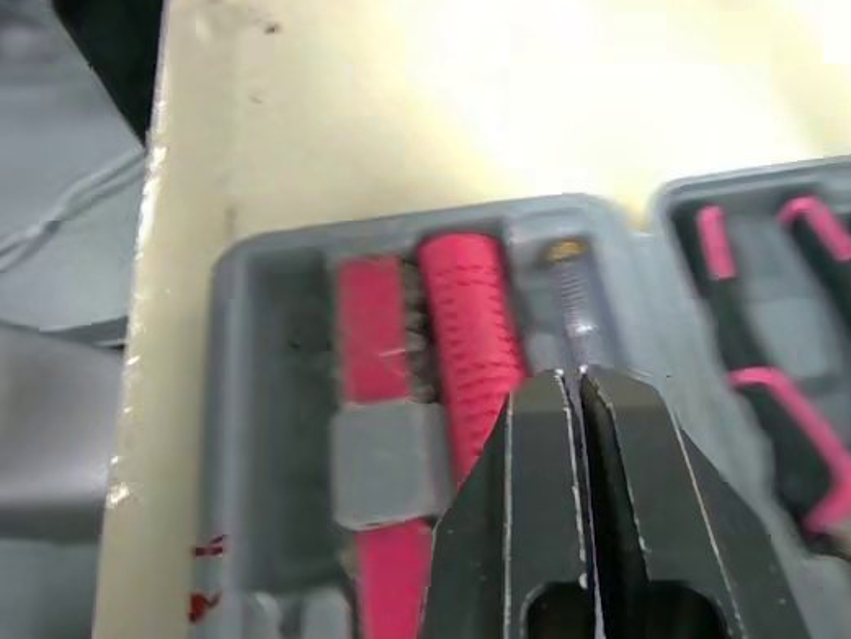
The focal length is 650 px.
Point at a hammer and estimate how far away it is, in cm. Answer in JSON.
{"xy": [471, 317], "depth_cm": 17.0}
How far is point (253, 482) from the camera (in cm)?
15.8
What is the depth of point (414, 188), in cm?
21.8
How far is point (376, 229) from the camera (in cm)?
18.9
